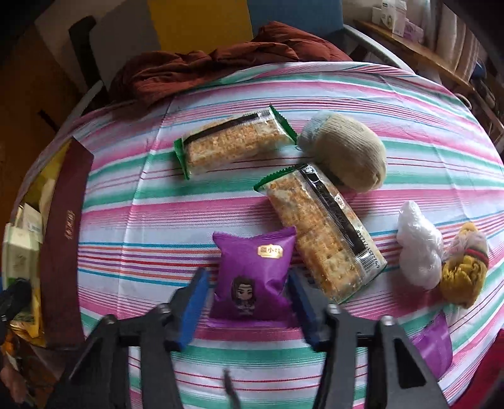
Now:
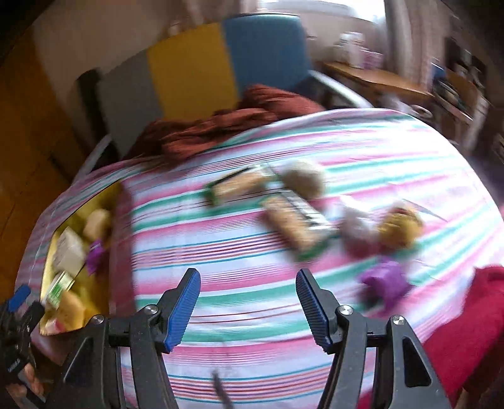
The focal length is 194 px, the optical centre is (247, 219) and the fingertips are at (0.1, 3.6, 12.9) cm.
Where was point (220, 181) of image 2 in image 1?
[202, 134]
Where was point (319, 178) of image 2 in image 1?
[377, 157]
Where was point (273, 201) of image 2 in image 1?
[285, 184]
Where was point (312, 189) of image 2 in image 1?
[361, 175]
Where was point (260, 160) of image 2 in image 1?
[270, 107]
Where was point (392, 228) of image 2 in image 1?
[462, 280]
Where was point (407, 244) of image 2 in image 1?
[467, 305]
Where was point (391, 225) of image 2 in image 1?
[463, 274]
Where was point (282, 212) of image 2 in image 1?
[298, 210]
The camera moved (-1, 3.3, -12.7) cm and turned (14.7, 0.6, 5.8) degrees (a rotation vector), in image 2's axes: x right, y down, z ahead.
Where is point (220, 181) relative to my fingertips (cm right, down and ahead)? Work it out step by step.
Match in image 1: (202, 134)
Lens distortion: too large to triangulate
Depth: about 30.6 cm
Right of the camera: about -4.3 cm
Down from the camera: about -6.2 cm
From the fingertips = (right, down, depth) - fingertips = (-4.3, -6.2, 30.6) - (0.1, 3.6, 12.9) = (-4.4, -9.8, 17.7) cm
If I closed now, would that point be between the fingertips? no
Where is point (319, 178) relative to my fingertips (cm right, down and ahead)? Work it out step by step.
Match in image 1: (377, 157)
Lens distortion: too large to triangulate
Depth: about 25.4 cm
Right of the camera: about 10.1 cm
Down from the camera: about -5.8 cm
From the fingertips = (right, down, depth) - fingertips = (10.1, -5.8, 25.4) - (0.1, 3.6, 12.9) = (10.0, -9.4, 12.5) cm
If I closed now, would that point be between the fingertips? no
